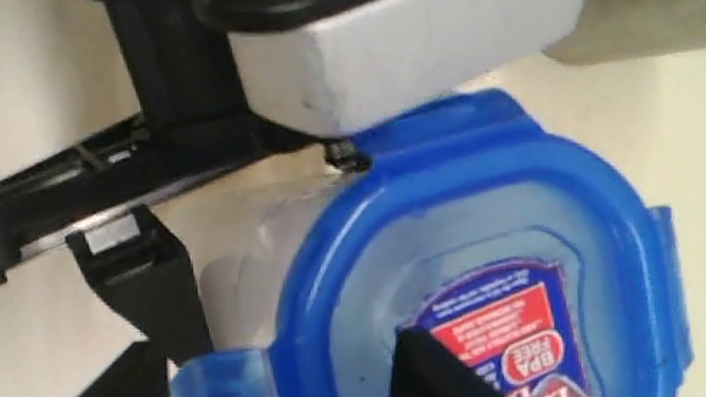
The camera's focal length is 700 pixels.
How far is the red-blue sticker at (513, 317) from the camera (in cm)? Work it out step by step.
Real size ~ 3.1 cm
Opposite edges: (464, 277), (585, 376)
Apparent size = sqrt((585 - 464)**2 + (376 - 277)**2) = 156 px
Distance = focal length * real size / apparent size = 700 * 3.1 / 156 = 13.9 cm
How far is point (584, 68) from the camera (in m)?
0.351
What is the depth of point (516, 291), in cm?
13.4
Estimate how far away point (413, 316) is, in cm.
12.8
